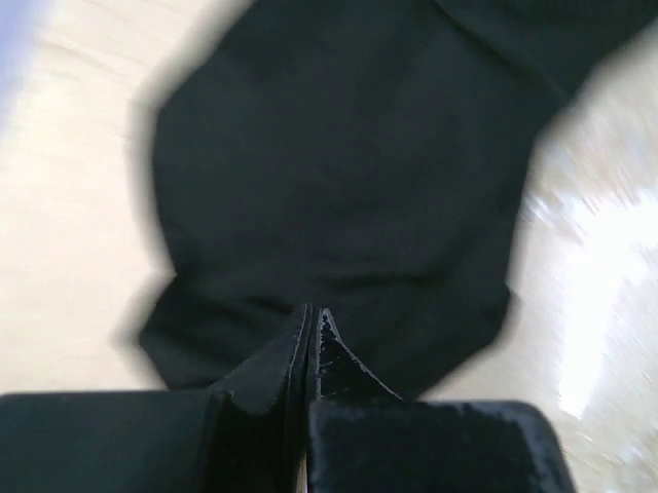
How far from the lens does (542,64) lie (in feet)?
0.723

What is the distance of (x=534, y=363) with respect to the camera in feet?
0.661

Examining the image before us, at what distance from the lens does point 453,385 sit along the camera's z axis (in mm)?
209

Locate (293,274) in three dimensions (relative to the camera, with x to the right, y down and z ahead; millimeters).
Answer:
(-24, 14, 233)

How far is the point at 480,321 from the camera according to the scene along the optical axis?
0.675 feet

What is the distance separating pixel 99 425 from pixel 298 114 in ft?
0.787

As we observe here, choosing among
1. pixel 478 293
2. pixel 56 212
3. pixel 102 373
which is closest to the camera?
pixel 478 293

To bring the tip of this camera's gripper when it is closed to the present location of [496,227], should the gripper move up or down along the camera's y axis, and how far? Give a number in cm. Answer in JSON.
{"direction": "up", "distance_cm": 3.6}

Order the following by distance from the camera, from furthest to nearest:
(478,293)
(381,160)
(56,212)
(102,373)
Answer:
(56,212), (102,373), (381,160), (478,293)

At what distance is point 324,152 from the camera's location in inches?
9.49

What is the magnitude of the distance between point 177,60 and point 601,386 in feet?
1.080

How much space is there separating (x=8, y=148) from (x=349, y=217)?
278 millimetres

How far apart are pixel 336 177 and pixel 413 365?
0.114 metres

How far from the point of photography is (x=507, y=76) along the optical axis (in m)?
0.224

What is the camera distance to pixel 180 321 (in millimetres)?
241

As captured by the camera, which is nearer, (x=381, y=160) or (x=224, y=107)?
(x=381, y=160)

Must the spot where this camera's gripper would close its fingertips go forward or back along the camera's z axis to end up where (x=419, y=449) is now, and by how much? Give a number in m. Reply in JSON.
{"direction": "back", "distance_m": 0.115}

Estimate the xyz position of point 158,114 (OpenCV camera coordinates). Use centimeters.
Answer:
(-12.3, -9.5, 27.8)

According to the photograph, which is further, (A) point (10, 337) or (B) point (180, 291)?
(A) point (10, 337)

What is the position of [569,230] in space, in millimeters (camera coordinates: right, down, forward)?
(122, -10, 208)

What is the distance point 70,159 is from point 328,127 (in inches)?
7.72

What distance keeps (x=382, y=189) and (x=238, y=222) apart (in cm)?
9.0

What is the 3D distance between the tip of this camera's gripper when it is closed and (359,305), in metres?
0.076

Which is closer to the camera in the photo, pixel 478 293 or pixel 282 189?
pixel 478 293

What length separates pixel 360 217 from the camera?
0.753 ft

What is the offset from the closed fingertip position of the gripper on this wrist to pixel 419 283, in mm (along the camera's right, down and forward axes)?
(54, -6, 68)

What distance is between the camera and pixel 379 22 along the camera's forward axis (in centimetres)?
24.5
